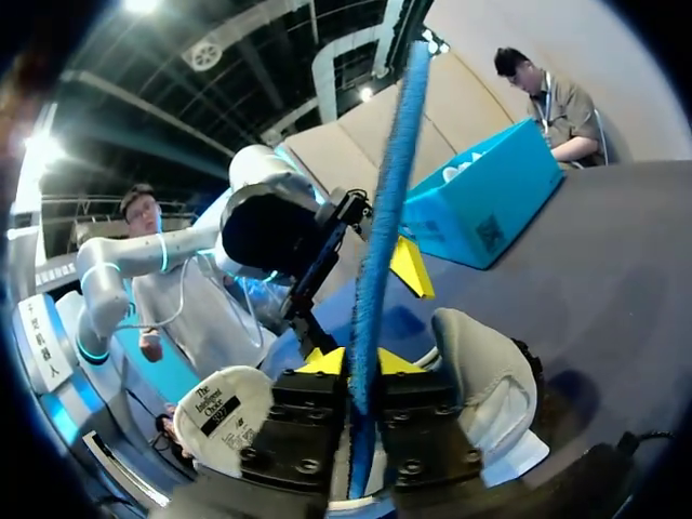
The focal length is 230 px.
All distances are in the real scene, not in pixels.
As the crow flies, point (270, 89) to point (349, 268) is 466.2cm.
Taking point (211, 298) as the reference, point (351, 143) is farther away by 134.6cm.
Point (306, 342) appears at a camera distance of 18.2cm.
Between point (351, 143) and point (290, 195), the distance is 222.1cm.
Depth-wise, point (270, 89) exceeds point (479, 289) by 334.7cm.
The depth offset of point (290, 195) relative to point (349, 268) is -185.4cm.
